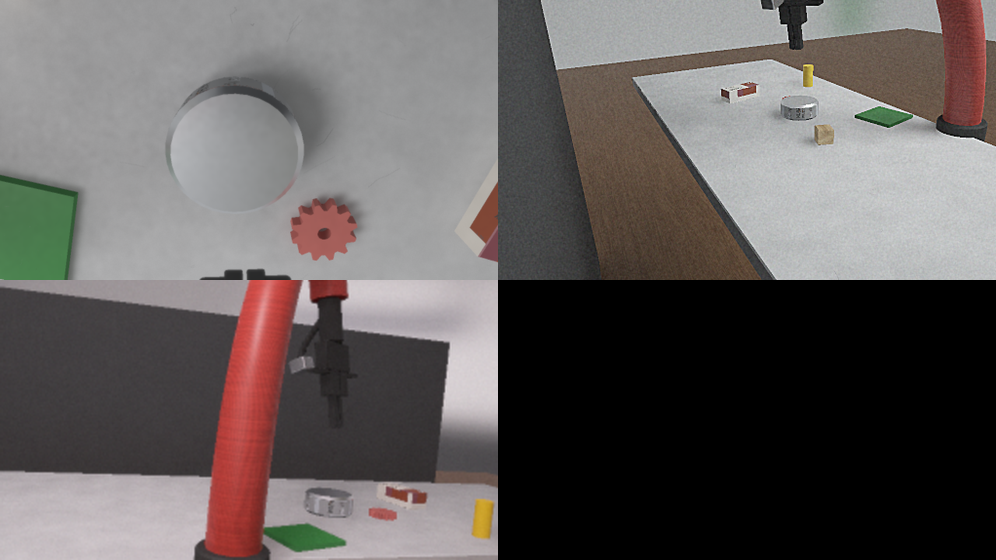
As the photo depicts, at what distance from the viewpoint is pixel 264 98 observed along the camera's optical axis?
0.214 meters

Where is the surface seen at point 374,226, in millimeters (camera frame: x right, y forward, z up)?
(96, 285, -66)

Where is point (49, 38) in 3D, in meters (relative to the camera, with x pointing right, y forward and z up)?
(-0.125, 0.234, 0.064)

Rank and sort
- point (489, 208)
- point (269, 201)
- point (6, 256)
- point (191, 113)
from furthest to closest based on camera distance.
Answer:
point (6, 256), point (489, 208), point (269, 201), point (191, 113)

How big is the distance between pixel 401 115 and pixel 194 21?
0.494ft

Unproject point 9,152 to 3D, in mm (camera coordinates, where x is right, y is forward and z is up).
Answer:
(-167, 260, -8)

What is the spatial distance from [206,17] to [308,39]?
66 mm

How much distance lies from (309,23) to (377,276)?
20.6 cm

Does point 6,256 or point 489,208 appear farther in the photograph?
point 6,256

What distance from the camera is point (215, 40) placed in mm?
235

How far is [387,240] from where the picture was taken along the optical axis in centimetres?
28.9

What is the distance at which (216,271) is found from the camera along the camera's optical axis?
297mm

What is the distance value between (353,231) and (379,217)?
2.2 cm

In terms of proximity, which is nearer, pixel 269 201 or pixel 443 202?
pixel 269 201

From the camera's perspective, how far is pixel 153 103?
0.249 m

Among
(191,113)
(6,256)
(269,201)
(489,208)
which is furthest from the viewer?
(6,256)

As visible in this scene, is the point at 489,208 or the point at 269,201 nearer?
the point at 269,201

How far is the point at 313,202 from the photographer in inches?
10.70

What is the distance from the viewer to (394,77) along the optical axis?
0.245 m

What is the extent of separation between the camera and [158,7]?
0.750ft

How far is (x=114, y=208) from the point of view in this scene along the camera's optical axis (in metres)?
0.277

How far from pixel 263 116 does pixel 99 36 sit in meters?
0.116

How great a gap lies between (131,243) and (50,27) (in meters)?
0.163
